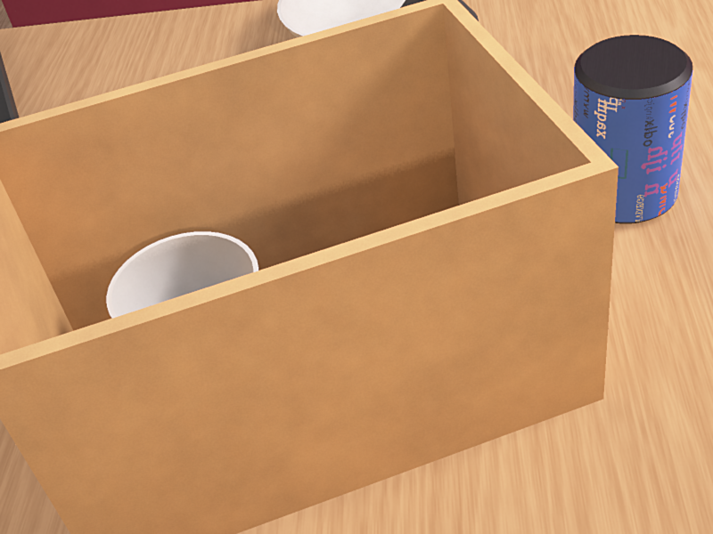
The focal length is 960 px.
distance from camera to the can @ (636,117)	60.6 centimeters
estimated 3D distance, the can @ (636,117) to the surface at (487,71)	11.8 centimeters
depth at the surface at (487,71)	55.0 centimeters
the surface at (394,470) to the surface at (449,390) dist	6.3 centimeters
